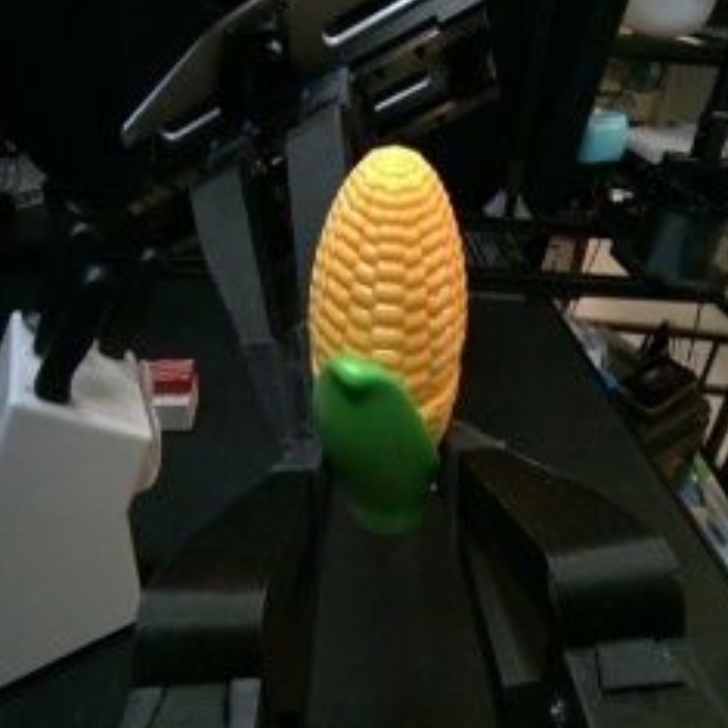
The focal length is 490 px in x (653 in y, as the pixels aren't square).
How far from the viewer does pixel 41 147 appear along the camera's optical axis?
0.79 m

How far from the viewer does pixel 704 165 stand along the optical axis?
673 millimetres

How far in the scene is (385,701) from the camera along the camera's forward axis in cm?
27.8

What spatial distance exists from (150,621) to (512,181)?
869 mm

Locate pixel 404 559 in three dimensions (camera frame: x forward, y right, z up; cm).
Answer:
(34.6, 2.9, -10.4)

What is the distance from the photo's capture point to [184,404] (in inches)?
16.28

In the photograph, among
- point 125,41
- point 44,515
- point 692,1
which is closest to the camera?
point 44,515

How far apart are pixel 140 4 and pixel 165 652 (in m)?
0.82

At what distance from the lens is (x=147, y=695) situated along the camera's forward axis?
7.0 centimetres

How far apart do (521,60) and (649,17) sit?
418 mm

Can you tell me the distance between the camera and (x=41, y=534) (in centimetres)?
24.2

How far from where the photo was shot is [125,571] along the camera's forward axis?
27.4cm

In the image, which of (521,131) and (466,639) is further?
(521,131)

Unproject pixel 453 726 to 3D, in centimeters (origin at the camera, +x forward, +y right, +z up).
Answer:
(27.2, 5.1, -15.4)

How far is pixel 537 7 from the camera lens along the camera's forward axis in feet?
2.44

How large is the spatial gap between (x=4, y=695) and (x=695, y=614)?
43.5 centimetres

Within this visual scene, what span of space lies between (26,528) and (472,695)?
24.8 cm

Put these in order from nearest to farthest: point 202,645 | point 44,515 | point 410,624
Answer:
point 202,645
point 44,515
point 410,624

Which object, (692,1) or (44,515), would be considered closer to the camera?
(44,515)

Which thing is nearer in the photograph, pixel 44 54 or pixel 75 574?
pixel 75 574

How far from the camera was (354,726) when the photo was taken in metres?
0.27

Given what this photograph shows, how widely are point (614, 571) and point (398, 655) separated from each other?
0.25m

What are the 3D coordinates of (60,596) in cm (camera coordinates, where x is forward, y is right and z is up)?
(25.9, -16.1, -9.3)
